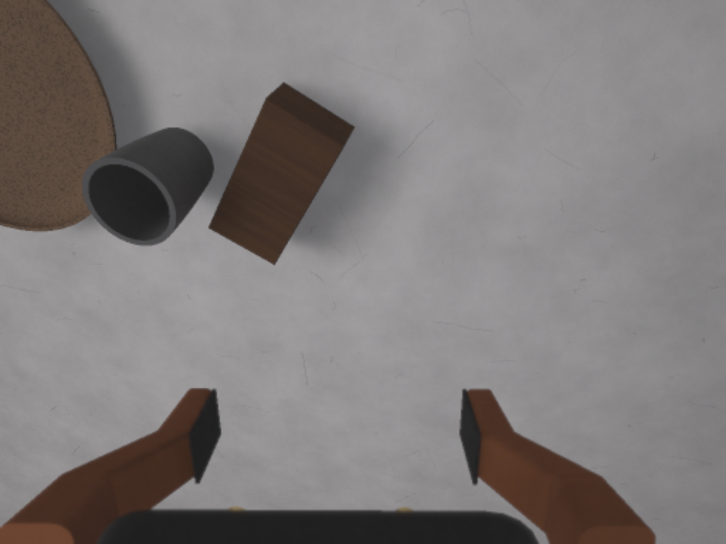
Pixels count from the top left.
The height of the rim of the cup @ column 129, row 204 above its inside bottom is 60mm.
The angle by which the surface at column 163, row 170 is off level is 88 deg.
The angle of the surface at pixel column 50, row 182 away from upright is 90 deg.
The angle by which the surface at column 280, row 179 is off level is 0 deg.
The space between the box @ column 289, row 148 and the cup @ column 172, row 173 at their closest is 13mm.
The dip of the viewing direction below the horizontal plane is 54 deg.
